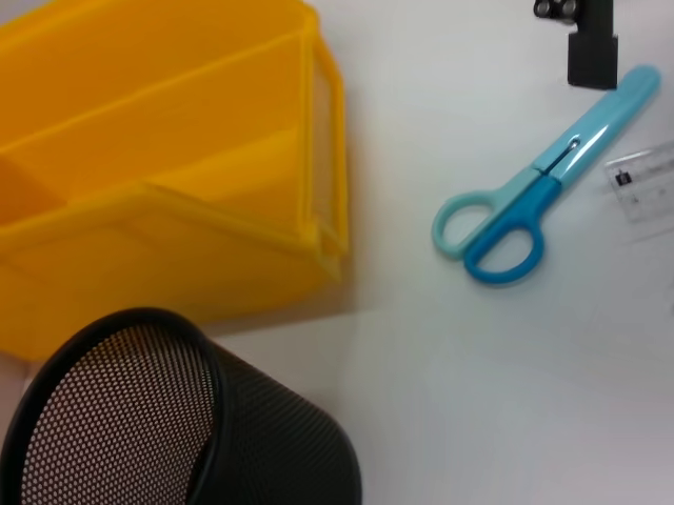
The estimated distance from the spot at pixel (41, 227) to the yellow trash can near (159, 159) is 163 mm.
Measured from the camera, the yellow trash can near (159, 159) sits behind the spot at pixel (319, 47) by 76 mm.
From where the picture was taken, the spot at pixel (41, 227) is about 234 mm away.
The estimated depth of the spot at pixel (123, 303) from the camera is 297 mm.
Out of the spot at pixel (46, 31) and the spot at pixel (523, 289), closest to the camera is the spot at pixel (523, 289).
